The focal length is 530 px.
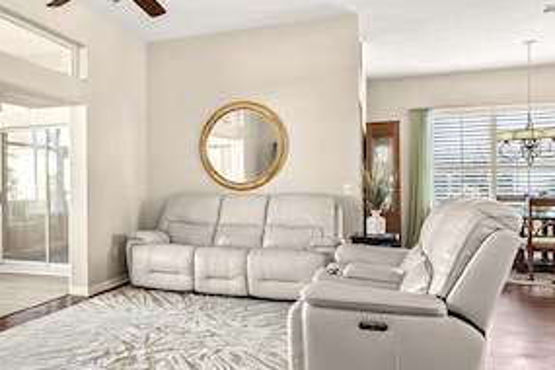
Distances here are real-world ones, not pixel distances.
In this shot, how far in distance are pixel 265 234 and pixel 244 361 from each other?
241cm

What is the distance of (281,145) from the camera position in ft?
20.1

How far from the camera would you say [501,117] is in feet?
30.7

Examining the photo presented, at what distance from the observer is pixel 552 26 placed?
702 cm

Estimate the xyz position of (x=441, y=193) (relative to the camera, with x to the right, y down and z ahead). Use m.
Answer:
(2.53, 0.16, 9.54)

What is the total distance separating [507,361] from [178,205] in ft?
11.7

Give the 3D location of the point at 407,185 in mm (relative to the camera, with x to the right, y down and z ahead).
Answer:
(2006, 27, 9446)

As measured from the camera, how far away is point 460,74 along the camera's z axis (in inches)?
371

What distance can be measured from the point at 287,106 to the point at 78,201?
255cm

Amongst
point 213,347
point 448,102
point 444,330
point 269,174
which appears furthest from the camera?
point 448,102

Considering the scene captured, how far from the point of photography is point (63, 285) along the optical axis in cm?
561

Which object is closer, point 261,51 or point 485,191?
point 261,51

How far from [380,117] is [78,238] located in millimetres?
5993

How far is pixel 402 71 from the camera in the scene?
9.04 m

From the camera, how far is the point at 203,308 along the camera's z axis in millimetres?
4747

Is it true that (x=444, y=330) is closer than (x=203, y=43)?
Yes

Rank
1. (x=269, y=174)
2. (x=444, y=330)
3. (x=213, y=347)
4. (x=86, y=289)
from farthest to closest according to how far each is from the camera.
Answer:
(x=269, y=174)
(x=86, y=289)
(x=213, y=347)
(x=444, y=330)

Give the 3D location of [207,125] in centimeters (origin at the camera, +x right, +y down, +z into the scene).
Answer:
(-87, -71, 630)

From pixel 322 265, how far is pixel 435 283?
2.24 meters

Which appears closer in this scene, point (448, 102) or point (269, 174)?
point (269, 174)

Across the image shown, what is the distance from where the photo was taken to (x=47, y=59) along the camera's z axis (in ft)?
16.6

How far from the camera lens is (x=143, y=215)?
6.42 metres

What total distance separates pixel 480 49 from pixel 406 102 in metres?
1.77
